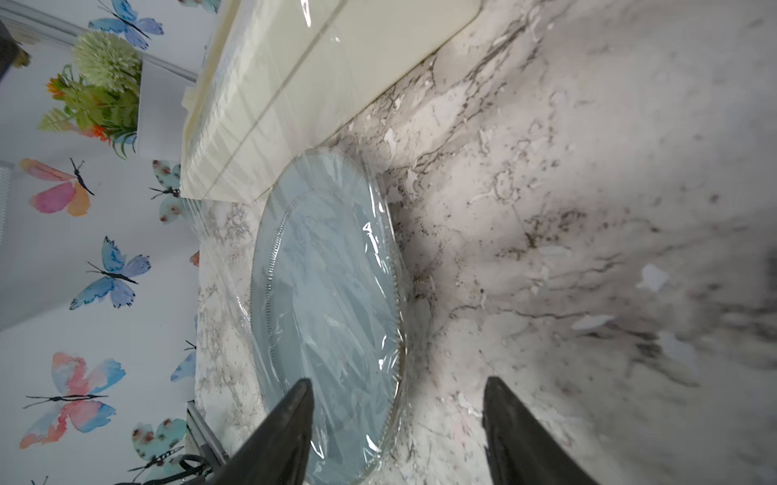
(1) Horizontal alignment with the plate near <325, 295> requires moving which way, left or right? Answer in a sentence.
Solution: Compared with the jaws, the plate near <325, 295> is off to the left.
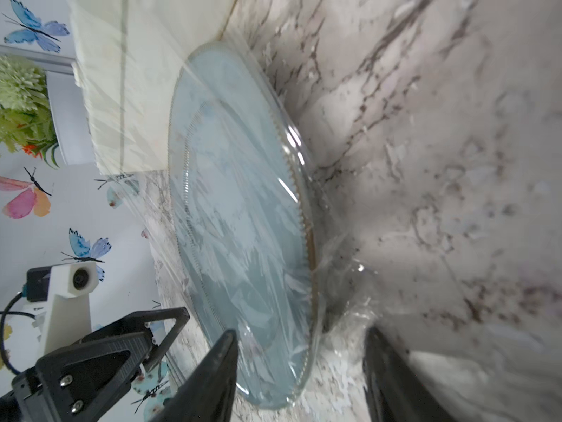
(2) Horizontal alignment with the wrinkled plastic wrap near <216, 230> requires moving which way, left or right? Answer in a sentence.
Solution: Compared with the jaws, the wrinkled plastic wrap near <216, 230> is off to the left.
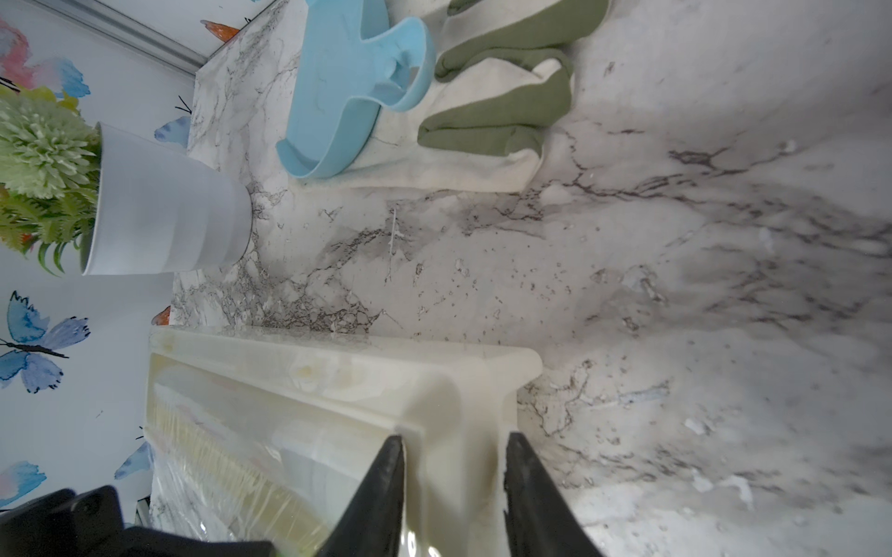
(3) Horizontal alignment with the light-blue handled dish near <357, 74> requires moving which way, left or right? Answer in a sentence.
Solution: Compared with the jaws, the light-blue handled dish near <357, 74> is off to the left.
